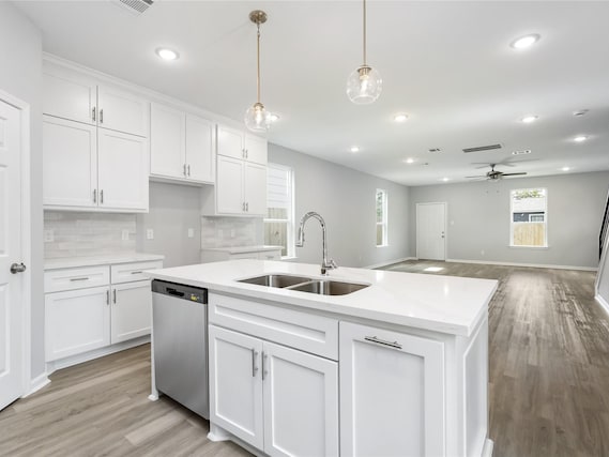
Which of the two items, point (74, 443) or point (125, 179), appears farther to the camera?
point (125, 179)

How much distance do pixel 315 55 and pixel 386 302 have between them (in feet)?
7.31

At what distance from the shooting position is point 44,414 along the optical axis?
6.48 feet

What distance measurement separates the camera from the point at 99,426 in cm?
188

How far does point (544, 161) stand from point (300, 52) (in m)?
6.82

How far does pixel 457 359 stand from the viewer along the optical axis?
110cm

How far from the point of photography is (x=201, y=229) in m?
4.26

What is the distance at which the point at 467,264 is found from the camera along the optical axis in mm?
9797

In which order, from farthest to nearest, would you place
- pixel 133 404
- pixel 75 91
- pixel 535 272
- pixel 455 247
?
pixel 455 247
pixel 535 272
pixel 75 91
pixel 133 404

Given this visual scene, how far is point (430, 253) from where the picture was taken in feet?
36.1

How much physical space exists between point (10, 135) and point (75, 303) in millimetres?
1375

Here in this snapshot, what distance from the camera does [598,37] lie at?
8.35ft

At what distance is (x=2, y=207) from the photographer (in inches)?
79.2

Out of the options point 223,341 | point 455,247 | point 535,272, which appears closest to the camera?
point 223,341

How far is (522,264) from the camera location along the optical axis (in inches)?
375

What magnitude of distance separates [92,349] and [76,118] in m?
2.02

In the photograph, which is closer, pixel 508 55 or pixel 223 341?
pixel 223 341

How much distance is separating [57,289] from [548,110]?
5.56 m

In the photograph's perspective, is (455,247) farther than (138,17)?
Yes

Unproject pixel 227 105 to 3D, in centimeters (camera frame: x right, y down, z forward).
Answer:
(-91, -145, 375)

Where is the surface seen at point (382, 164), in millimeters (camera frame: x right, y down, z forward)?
(1741, -1446, 7336)

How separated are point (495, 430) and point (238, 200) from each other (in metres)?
3.49

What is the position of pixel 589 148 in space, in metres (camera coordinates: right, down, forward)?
(5.13, -1.45, 6.06)
